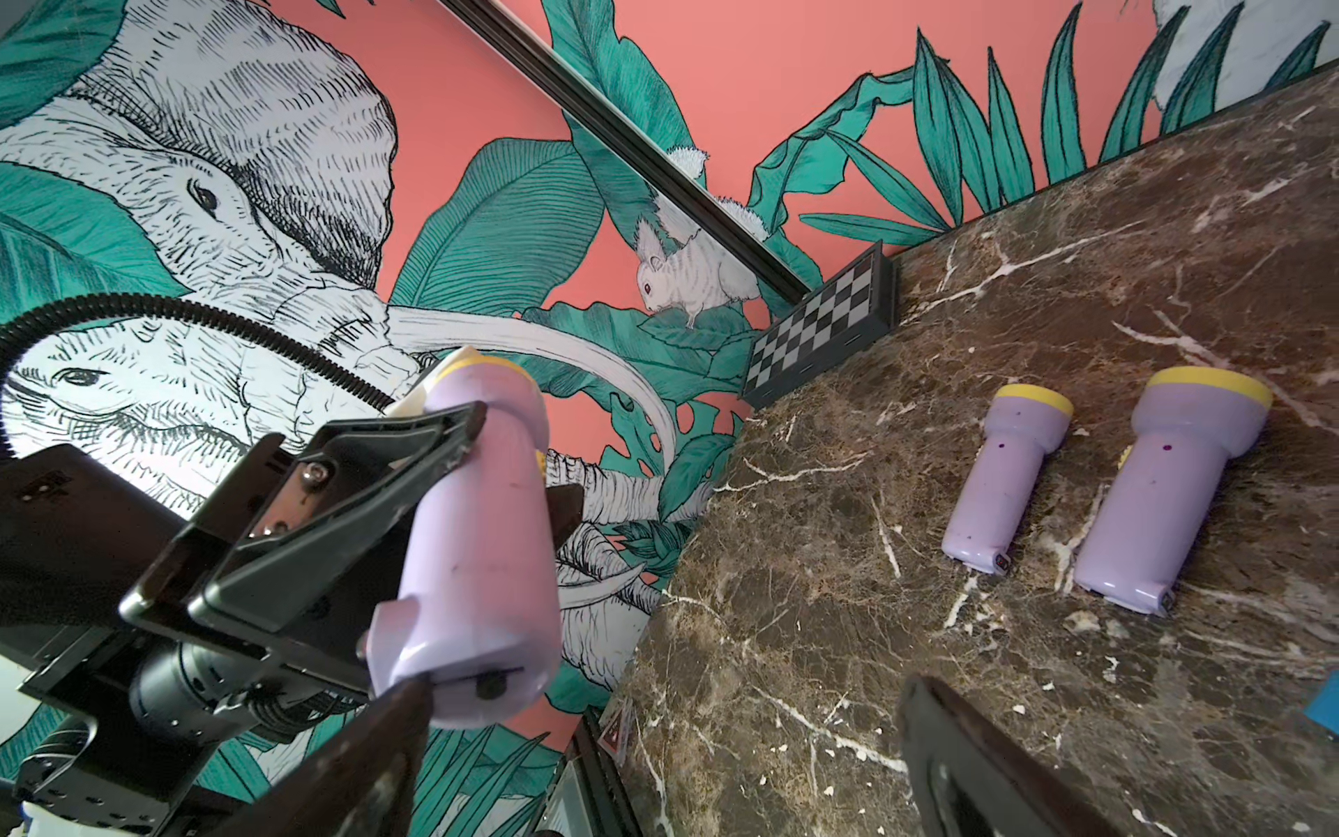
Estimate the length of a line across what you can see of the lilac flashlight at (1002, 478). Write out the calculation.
Real span ~ 12.1 cm
Opposite edges: (967, 564), (1041, 387)
Span in pixels = sqrt((1041 - 967)**2 + (564 - 387)**2) = 192 px
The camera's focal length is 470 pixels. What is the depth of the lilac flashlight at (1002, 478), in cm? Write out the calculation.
Depth = focal length * real span / span in pixels = 470 * 12.1 / 192 = 29.6 cm
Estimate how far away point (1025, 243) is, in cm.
44.5
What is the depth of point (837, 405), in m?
0.563
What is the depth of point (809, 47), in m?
0.496
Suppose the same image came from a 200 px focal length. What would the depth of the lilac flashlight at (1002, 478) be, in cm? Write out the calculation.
Depth = focal length * real span / span in pixels = 200 * 12.1 / 192 = 12.6 cm
